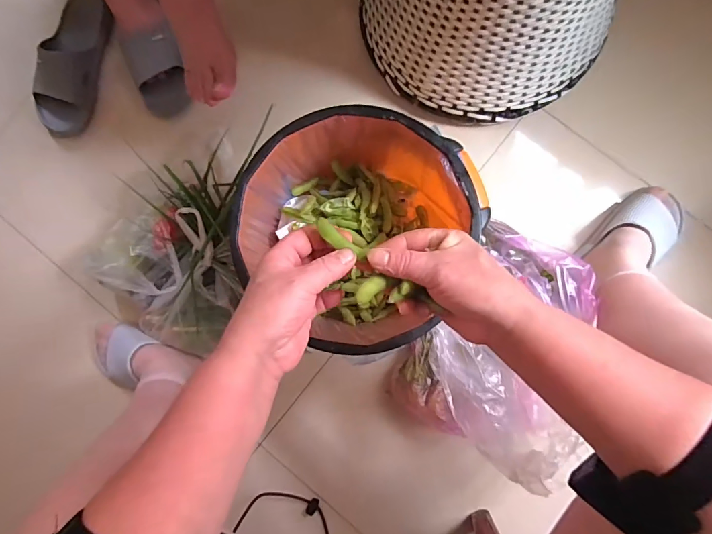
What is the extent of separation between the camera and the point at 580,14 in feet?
1.885

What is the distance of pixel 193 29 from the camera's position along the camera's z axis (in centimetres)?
50.6

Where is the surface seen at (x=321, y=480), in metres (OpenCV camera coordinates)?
(-0.063, 0.379, 0.709)

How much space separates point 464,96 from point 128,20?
1.998 ft

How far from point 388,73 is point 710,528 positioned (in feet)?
2.289

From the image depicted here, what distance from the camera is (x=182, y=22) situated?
51.2 cm

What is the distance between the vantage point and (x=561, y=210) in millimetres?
1546

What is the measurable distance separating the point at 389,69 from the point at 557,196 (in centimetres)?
107.6

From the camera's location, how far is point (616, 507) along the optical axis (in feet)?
0.970

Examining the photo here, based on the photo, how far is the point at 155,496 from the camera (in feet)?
0.762

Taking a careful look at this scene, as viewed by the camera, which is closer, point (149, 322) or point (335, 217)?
point (335, 217)

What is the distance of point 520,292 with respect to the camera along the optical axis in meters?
0.291

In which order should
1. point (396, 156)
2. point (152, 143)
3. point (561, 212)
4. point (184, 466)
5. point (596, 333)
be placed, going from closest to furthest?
1. point (184, 466)
2. point (596, 333)
3. point (396, 156)
4. point (152, 143)
5. point (561, 212)

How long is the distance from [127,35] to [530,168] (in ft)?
4.390

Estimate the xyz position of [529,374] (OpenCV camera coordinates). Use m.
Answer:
(0.122, 0.076, 0.293)

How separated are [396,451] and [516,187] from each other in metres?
1.191

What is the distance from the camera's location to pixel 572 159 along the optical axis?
56.83 inches

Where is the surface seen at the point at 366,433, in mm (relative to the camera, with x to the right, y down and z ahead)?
(15, 294, 713)

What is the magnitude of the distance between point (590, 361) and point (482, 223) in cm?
20.8

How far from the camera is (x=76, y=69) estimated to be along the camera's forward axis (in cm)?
70.7

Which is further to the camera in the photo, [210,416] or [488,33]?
[488,33]

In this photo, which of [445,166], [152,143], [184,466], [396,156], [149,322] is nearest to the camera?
[184,466]

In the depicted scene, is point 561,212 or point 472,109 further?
point 561,212
